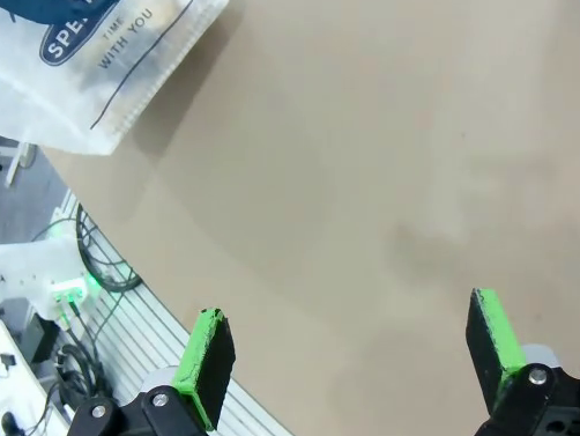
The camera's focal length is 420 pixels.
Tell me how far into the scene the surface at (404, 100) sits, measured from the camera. ~410 millimetres
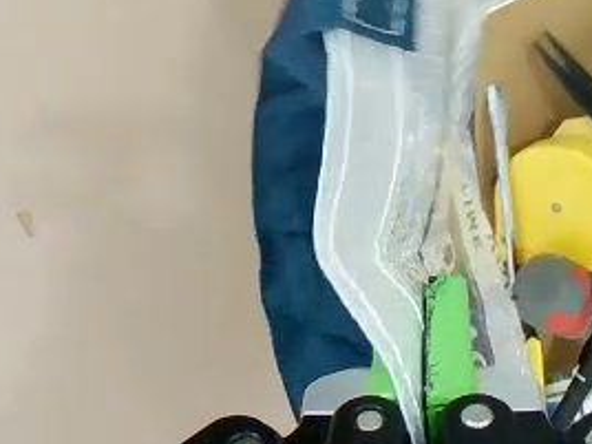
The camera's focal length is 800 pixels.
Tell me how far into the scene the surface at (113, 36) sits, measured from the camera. ~374 millimetres
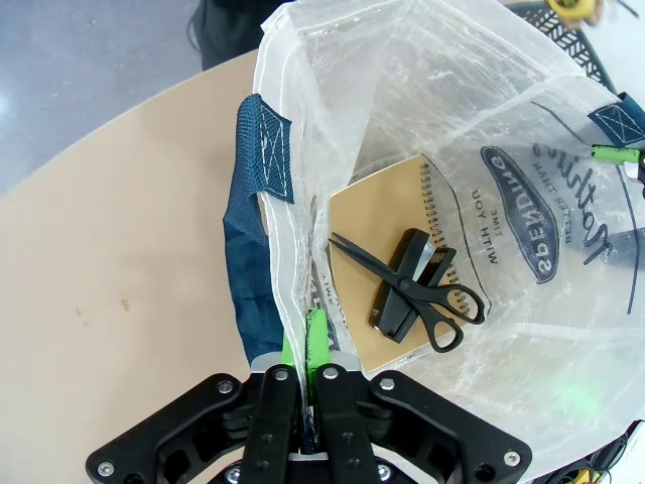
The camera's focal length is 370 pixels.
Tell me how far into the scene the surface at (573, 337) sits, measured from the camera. ~239 millimetres
